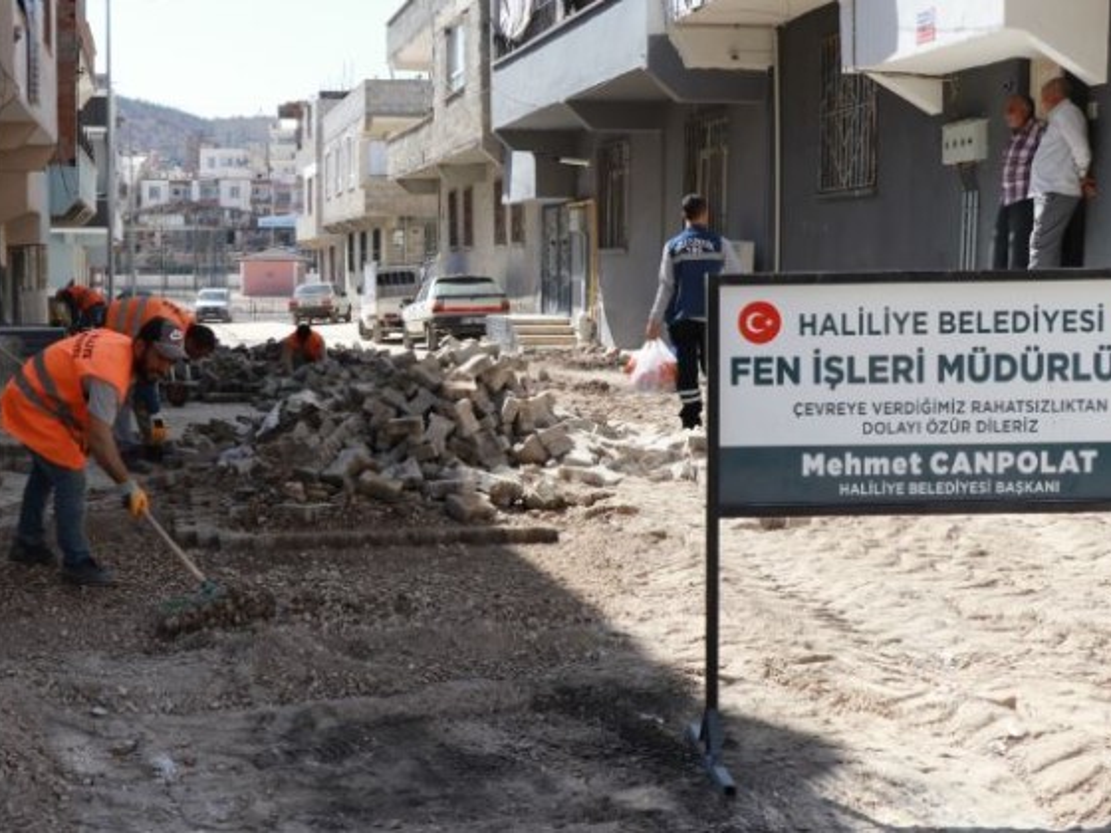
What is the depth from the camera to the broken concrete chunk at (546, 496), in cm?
890.6
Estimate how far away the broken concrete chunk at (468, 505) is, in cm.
837.5
